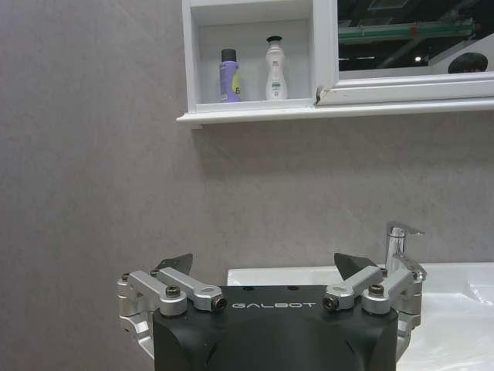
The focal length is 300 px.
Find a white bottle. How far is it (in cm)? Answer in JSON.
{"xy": [276, 90], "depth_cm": 68.1}
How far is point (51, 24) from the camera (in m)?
0.78
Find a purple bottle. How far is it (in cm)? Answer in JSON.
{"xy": [228, 67], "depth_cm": 67.2}
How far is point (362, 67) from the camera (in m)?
0.72
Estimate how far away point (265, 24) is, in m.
0.73
